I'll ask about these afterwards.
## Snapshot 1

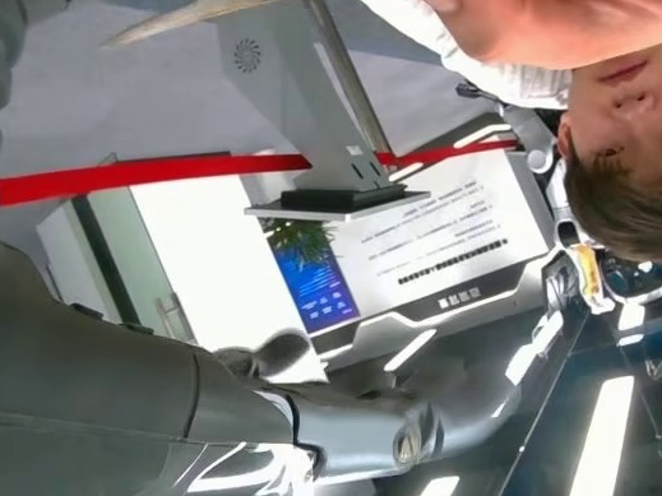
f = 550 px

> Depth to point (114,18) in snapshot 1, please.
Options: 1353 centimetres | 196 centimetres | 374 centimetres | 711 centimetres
196 centimetres
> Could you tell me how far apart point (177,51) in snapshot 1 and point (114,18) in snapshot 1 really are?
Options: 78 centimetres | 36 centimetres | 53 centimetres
36 centimetres
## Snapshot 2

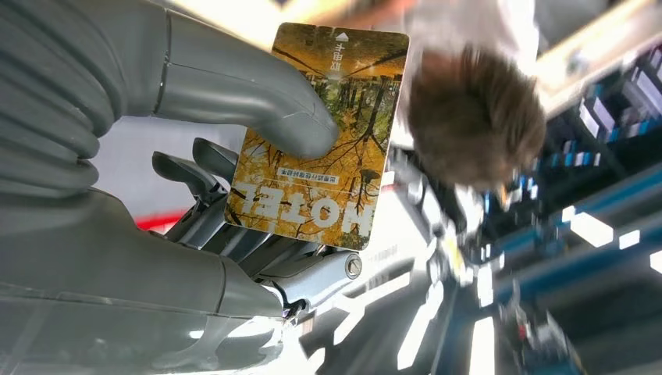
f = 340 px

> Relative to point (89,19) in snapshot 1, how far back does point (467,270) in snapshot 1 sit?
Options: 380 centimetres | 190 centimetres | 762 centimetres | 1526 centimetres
380 centimetres
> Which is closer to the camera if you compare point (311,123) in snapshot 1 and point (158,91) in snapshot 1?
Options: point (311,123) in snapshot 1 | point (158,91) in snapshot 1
point (311,123) in snapshot 1
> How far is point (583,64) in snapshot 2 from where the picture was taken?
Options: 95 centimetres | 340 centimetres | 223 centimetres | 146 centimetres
223 centimetres
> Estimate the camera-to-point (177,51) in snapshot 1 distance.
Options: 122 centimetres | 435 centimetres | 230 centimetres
230 centimetres
